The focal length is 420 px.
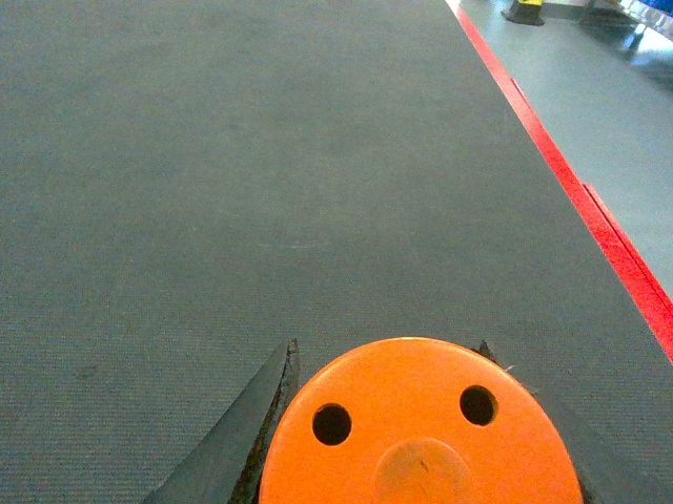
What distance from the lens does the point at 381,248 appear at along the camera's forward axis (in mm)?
350

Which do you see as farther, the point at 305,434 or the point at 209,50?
the point at 209,50

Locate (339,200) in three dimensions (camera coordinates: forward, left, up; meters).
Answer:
(0.389, 0.004, 0.058)

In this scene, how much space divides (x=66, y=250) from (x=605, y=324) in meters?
0.41

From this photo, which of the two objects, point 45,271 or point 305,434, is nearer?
point 305,434

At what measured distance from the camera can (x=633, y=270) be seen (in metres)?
0.37

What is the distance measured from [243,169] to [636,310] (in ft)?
1.19

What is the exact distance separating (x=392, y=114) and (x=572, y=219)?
245 mm

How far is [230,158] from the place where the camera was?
1.383ft

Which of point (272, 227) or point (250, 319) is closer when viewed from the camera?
point (250, 319)

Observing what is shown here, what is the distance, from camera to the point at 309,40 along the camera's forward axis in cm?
66.8

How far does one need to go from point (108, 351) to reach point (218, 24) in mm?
610

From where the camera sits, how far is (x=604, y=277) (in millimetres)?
353

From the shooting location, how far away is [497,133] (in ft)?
1.70

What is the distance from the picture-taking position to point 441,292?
0.32 meters

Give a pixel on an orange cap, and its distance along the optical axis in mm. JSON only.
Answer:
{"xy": [421, 431], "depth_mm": 64}

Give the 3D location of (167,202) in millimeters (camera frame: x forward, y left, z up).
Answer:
(365, 152, 53)

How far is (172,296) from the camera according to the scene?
0.970 feet

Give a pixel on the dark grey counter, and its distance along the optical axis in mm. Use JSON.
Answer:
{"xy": [263, 188], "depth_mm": 391}
